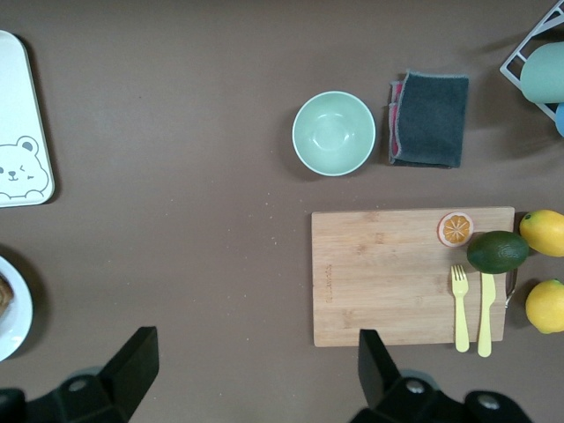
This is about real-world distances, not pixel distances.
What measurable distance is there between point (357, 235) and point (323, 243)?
0.185 feet

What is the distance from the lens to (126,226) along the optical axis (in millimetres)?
579

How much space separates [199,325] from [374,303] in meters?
0.311

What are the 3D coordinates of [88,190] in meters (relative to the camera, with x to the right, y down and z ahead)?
(-0.328, -0.037, 0.569)

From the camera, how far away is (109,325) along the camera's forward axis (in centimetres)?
61.1

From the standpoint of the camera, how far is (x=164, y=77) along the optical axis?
0.535m

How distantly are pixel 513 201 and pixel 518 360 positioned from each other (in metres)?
0.295

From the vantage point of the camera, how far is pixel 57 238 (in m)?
0.584

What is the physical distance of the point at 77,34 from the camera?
1.723ft

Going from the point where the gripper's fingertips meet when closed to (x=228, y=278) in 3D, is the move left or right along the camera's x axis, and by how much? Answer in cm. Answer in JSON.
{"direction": "left", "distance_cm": 8.5}

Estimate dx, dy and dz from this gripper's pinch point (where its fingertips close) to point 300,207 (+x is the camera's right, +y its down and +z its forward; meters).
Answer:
(0.039, -0.069, 0.404)

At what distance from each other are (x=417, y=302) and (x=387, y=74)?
0.379 metres

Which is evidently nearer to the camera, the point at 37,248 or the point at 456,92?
the point at 456,92

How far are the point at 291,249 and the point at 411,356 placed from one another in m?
0.296

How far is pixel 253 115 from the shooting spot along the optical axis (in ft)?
1.783

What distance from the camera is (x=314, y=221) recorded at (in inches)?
21.90

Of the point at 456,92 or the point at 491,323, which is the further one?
the point at 491,323

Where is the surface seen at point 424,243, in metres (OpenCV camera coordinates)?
(0.231, 0.050, 0.560)

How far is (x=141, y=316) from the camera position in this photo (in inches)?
23.90

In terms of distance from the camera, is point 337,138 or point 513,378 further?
point 513,378

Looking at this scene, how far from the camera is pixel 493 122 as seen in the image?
1.772 feet

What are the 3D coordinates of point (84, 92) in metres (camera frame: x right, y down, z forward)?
(-0.320, -0.192, 0.541)

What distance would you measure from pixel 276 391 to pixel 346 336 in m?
0.175

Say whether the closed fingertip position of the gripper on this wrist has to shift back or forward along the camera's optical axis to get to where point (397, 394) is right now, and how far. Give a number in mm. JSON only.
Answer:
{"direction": "back", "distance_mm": 62}

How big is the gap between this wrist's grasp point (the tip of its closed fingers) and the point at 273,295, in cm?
44.0
